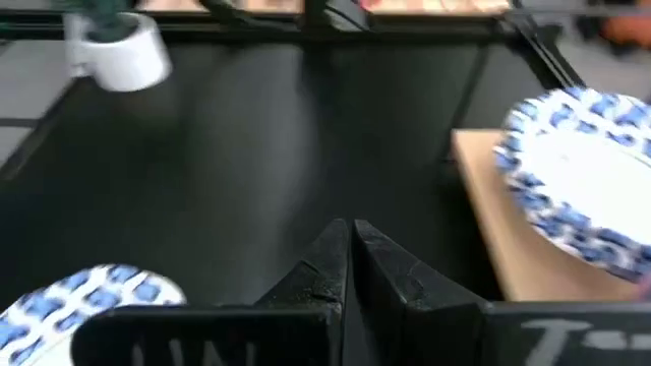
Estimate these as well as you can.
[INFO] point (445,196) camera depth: 37.5 cm.
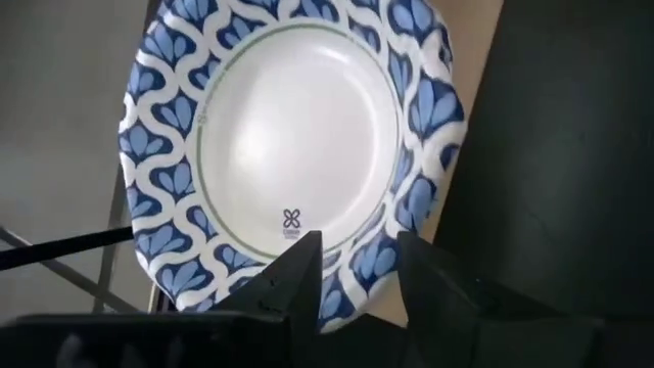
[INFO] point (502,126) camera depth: 20.9 cm.
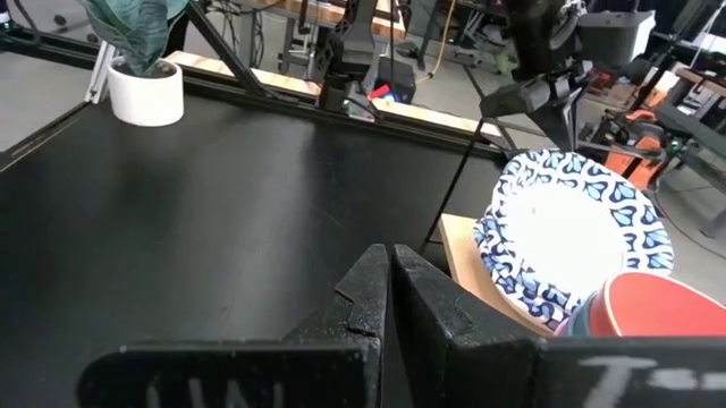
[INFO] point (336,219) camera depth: 49.2 cm.
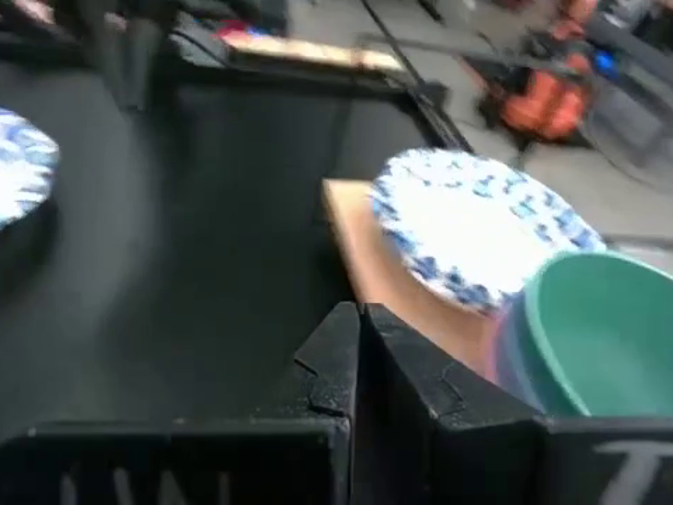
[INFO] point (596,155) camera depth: 300.7 cm.
